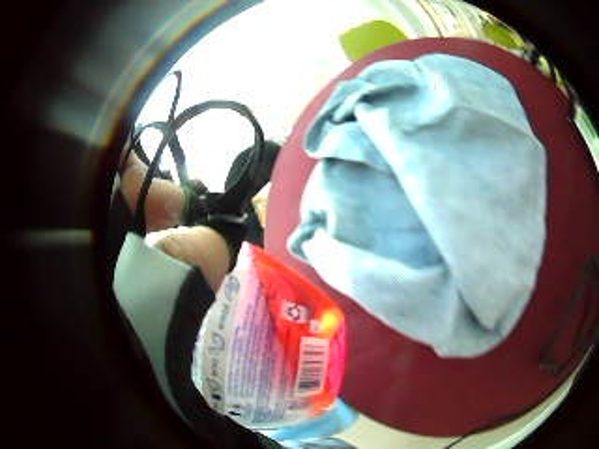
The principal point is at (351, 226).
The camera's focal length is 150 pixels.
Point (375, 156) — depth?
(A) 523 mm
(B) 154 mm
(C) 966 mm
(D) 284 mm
(B)

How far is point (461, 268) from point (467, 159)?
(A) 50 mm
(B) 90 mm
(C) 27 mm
(B)

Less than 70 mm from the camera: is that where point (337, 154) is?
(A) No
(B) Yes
(A)

